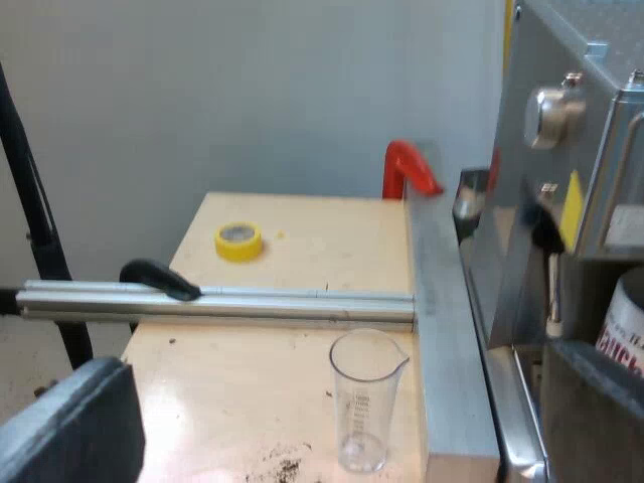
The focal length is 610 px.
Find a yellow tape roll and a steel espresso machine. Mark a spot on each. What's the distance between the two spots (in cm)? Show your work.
Yellow tape roll: pixel (237, 240), depth ≈ 73.3 cm
Steel espresso machine: pixel (550, 247), depth ≈ 46.7 cm
Difference across the image ≈ 27.9 cm
Depth difference = 73.3 - 46.7 = 26.6 cm
Total distance = √(difference across the image² + depth difference²) = √(27.9² + 26.6²) = 38.5 cm
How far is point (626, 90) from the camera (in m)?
0.295
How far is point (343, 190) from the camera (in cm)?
104.1
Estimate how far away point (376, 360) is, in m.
0.477
